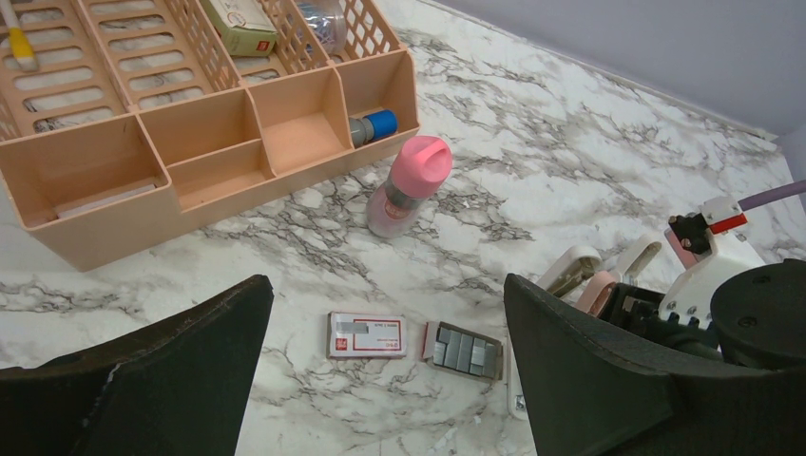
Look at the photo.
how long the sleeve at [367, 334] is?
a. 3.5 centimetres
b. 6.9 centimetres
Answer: b.
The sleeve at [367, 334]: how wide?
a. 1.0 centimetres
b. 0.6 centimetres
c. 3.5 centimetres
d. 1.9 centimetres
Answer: c.
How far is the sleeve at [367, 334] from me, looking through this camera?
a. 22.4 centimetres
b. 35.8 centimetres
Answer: b.
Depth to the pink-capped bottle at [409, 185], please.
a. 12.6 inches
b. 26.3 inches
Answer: a.
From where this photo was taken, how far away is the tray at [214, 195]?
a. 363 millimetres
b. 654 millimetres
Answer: a.
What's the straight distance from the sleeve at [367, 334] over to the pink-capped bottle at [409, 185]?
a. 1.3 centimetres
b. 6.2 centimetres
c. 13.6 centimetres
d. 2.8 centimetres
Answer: c.
